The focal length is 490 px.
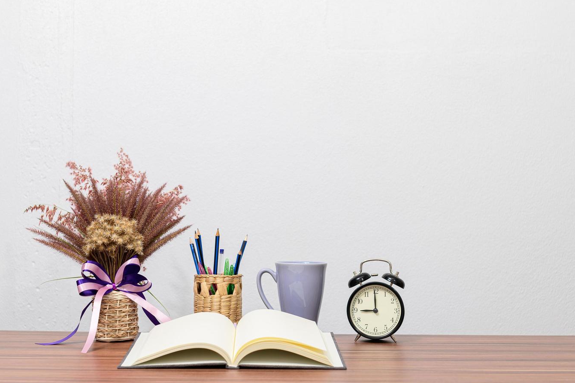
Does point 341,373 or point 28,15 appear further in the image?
point 28,15

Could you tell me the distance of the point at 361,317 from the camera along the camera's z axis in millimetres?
940

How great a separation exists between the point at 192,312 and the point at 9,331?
389 mm

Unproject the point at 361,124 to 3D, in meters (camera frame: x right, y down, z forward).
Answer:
(0.18, -0.16, 1.21)

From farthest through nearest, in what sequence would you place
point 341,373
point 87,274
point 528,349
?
point 87,274 → point 528,349 → point 341,373

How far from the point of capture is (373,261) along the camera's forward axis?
1165 millimetres

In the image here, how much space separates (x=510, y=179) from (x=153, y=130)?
2.91 feet

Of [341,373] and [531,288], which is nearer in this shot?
[341,373]

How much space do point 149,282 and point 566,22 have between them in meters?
1.17

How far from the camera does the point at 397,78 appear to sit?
122cm

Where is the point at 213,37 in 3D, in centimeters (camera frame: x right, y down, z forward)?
(-18, -38, 122)

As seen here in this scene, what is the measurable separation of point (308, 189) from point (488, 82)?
522 mm

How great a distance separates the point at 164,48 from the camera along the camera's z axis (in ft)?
4.00

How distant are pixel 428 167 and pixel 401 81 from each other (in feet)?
0.74

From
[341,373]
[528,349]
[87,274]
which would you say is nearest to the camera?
[341,373]

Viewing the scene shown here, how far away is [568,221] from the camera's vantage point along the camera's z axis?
120 centimetres

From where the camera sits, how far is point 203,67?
1217mm

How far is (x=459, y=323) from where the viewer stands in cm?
119

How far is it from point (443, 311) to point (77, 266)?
899 millimetres

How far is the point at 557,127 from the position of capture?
47.8 inches

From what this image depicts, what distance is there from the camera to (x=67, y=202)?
3.93 ft

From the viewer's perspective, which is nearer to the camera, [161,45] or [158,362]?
[158,362]

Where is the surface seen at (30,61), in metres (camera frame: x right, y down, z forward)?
(-0.64, -0.32, 1.23)
